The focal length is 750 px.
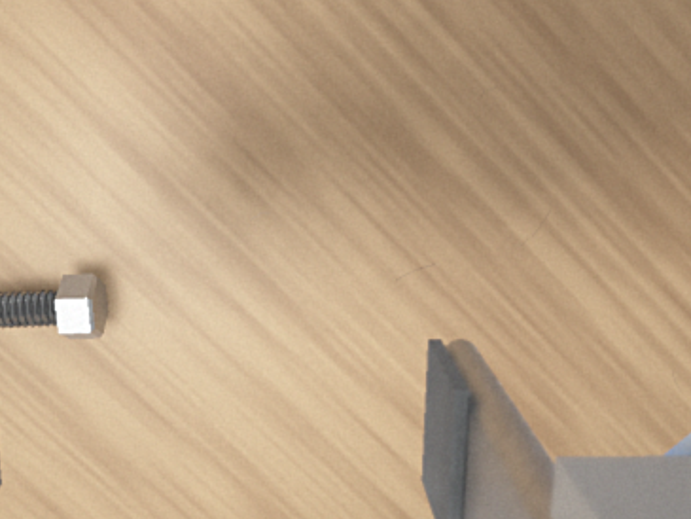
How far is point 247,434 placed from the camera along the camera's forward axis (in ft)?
0.704

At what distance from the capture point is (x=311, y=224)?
7.90 inches

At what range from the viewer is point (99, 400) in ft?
0.689

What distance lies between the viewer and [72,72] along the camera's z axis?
7.39 inches

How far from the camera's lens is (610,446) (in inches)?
8.70

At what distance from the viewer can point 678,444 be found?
0.735 feet

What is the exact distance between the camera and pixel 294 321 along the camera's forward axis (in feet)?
0.680
